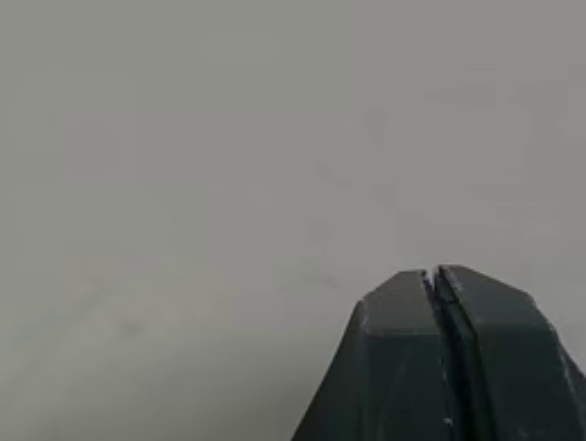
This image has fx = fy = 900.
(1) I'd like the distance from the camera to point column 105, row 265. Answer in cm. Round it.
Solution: 19
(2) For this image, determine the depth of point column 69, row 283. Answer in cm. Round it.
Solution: 19
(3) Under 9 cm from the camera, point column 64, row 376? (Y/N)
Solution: N
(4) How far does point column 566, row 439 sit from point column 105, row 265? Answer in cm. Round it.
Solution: 14
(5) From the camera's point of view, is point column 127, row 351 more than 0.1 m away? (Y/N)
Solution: Y
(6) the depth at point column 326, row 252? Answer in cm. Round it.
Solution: 19
